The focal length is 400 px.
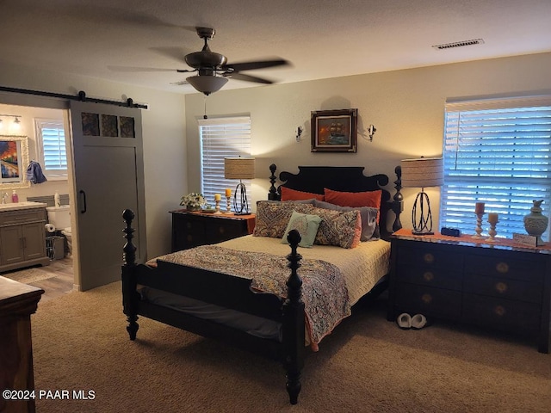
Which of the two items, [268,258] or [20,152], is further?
[20,152]

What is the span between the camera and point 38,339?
3.36 m

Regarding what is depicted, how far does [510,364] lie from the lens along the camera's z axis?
292 centimetres

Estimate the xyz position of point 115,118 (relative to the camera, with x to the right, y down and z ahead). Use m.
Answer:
(-1.91, -1.05, 4.77)

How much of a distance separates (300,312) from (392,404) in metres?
0.79

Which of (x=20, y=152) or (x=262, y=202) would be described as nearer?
(x=262, y=202)

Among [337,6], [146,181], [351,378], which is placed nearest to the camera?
[337,6]

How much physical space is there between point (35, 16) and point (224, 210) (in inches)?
129

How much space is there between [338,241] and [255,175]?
185 centimetres

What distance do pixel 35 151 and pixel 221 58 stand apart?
468cm

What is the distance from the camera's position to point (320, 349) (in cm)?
315

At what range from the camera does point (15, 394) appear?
1.10 metres

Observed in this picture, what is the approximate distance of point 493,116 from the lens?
3.70 metres

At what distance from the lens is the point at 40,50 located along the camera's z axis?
10.9ft

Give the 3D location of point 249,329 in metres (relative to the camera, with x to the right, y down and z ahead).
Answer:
(-0.18, 0.82, 2.67)

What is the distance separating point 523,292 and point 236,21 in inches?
116

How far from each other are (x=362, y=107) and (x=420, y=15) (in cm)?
187

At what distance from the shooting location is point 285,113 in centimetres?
486

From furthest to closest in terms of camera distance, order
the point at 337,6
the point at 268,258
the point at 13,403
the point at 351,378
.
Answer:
the point at 268,258 > the point at 351,378 > the point at 337,6 > the point at 13,403

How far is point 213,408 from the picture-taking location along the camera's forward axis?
2410 millimetres

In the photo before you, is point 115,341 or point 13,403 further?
point 115,341

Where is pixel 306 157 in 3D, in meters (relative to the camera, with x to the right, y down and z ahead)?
(0.37, -0.59, 4.76)

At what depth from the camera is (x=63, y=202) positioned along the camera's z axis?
244 inches
